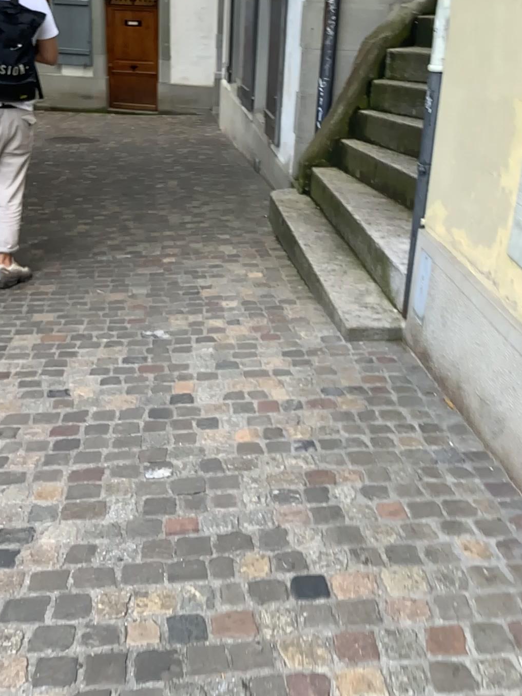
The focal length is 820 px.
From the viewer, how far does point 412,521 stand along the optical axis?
7.67ft

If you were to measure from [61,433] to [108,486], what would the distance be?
409 mm

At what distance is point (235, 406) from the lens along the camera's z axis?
305 cm

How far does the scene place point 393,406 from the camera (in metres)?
3.05

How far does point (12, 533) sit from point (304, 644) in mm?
899

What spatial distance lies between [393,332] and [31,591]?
210cm

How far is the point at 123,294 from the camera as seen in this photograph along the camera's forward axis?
14.2ft

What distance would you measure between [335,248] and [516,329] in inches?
95.0

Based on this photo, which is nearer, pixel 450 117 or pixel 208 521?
pixel 208 521

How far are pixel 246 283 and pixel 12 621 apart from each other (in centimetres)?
274

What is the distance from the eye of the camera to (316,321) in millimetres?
3867

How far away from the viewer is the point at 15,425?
2.90 meters

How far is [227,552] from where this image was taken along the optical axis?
7.28 feet

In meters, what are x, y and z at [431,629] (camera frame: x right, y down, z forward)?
(0.39, 0.64, 1.92)

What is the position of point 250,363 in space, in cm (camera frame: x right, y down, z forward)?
(-4, 7, 342)

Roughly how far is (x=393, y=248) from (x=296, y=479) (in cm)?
190

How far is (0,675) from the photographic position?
181 cm

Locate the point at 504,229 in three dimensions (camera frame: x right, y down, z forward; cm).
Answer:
(78, -38, 262)

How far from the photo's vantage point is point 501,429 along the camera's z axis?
8.58 feet
